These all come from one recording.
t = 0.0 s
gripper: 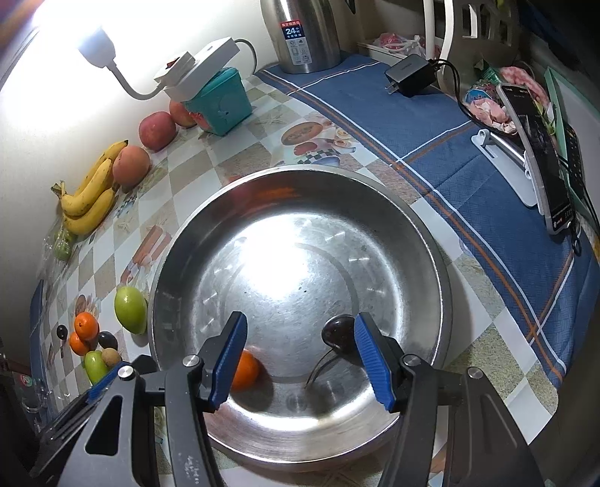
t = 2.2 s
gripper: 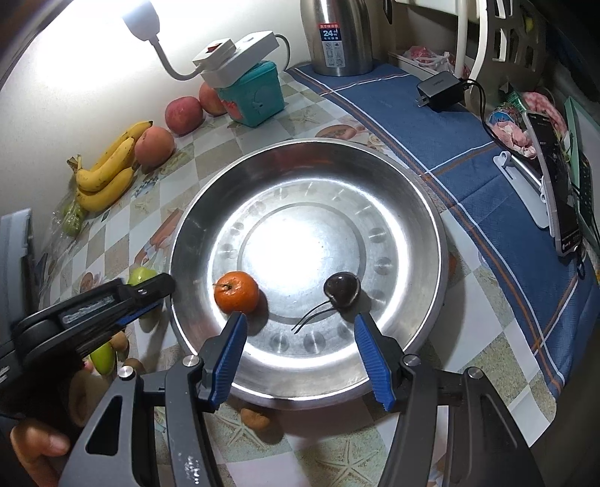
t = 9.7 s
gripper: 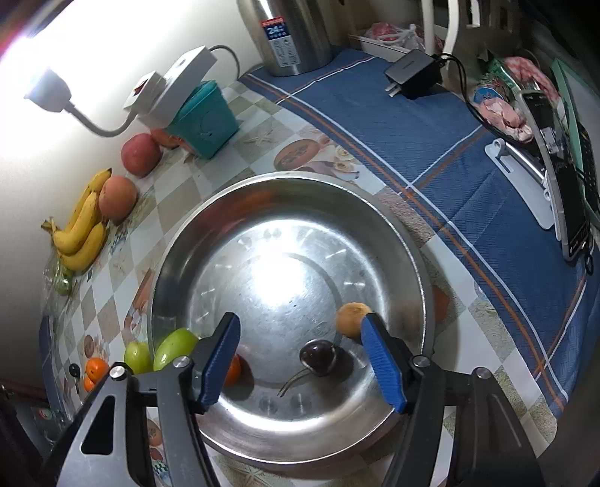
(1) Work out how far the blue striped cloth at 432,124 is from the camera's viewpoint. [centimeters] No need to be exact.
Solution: 20 centimetres.
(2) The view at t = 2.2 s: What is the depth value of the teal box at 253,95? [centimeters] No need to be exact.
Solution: 25 centimetres.
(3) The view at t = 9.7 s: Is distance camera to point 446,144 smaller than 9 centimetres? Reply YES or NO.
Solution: NO.
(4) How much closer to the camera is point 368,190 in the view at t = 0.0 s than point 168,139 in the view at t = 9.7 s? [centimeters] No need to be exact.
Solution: 12 centimetres.
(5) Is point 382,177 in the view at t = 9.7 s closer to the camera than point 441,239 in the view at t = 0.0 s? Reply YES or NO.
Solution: NO.
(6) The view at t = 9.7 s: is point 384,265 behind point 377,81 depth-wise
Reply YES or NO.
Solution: NO.
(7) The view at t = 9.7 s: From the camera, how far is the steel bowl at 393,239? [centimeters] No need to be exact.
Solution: 14 centimetres.
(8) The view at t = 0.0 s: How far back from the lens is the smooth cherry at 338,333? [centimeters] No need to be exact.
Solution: 15 centimetres.
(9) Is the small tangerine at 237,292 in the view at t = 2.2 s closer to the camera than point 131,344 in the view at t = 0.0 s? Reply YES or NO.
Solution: YES.
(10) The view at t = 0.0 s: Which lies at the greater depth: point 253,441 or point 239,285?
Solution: Point 239,285.
